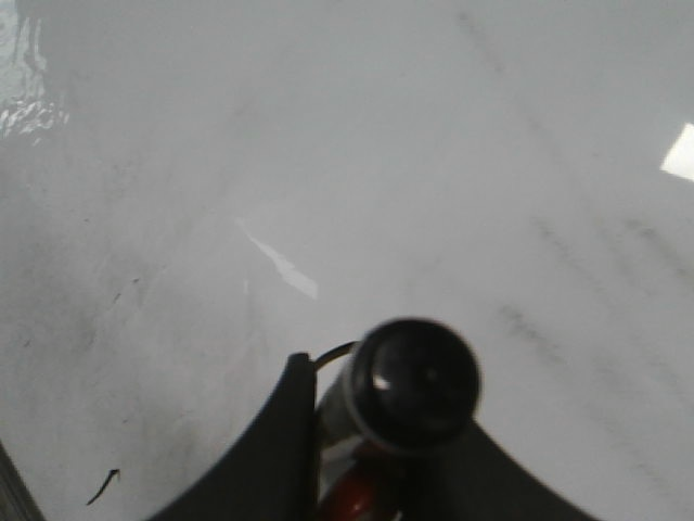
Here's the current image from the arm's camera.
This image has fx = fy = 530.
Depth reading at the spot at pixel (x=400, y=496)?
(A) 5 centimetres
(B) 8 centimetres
(B)

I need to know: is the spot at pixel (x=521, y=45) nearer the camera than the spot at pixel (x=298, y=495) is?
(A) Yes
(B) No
(B)

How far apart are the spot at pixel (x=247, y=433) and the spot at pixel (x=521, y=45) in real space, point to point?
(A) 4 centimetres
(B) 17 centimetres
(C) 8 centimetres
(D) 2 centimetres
(B)

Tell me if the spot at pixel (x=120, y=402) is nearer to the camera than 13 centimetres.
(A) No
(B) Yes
(A)

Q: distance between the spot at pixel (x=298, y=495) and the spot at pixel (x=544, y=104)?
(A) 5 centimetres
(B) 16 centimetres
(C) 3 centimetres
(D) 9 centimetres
(B)

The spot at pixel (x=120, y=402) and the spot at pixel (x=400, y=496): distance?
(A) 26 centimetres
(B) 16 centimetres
(B)

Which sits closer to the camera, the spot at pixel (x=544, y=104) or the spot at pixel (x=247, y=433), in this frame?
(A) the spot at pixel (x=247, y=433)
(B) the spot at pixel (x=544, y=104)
(A)

